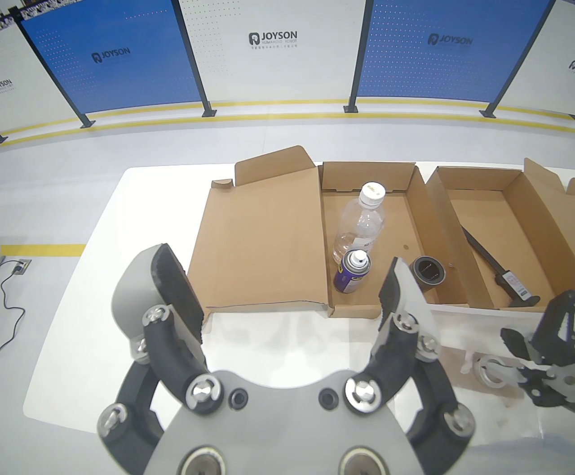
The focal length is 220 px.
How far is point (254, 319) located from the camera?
1.257ft

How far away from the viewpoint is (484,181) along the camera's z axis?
0.479m

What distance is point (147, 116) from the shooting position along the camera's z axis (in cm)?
225.0

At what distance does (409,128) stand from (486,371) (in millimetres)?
2303

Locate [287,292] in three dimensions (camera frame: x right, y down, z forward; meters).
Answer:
(0.006, 0.075, 0.354)

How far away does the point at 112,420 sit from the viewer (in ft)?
0.201

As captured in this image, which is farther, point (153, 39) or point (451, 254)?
point (153, 39)

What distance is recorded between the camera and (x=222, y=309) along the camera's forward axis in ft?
1.170

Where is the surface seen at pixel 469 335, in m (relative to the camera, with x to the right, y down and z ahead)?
(0.318, 0.151, 0.349)

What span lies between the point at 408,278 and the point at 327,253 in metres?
0.335

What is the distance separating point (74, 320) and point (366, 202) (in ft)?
1.854

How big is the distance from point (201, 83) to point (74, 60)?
120.4cm

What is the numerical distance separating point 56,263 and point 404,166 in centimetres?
201.7

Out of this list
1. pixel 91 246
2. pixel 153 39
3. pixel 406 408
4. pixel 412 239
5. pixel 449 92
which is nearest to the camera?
pixel 406 408

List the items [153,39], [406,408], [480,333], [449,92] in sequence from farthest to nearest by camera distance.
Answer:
[449,92] → [153,39] → [480,333] → [406,408]

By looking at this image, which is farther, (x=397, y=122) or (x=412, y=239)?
(x=397, y=122)

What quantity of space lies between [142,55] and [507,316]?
2.866 metres

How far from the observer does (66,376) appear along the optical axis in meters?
0.343

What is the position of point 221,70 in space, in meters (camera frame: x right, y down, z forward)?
(-0.589, -1.661, 1.943)

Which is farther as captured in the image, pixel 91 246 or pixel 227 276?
pixel 91 246

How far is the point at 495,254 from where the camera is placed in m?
0.419

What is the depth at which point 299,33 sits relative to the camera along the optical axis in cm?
168.0

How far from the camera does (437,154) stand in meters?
1.787
